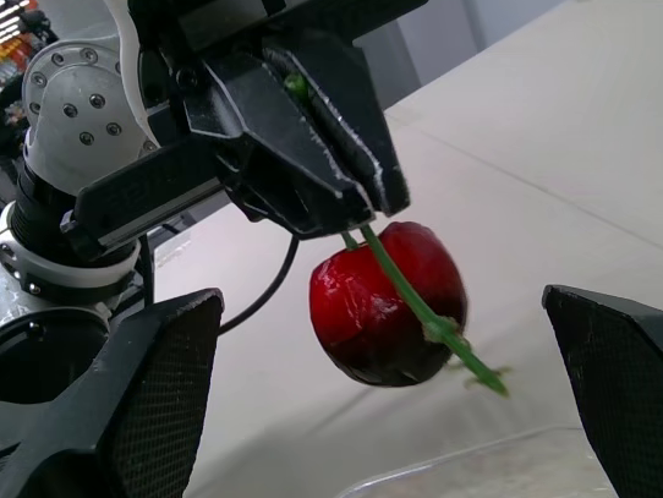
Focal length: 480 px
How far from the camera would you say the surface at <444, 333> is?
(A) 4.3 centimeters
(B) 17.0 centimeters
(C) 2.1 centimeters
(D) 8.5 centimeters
D

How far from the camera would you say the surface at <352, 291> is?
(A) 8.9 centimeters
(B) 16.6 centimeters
A

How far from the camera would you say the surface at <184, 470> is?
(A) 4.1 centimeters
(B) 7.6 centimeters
B

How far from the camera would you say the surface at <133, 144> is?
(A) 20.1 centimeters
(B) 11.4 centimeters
A

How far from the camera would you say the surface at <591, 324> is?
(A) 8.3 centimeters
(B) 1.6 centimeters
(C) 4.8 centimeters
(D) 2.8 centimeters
A

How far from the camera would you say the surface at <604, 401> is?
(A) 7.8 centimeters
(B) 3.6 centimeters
A

